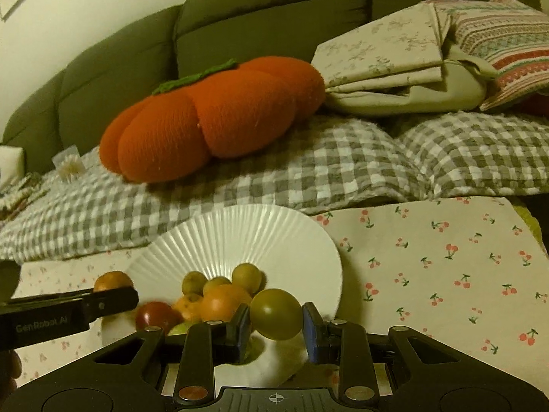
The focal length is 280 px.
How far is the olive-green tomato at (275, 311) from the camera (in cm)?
14.5
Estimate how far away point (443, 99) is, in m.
0.34
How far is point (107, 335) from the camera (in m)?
0.20
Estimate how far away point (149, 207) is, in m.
0.35
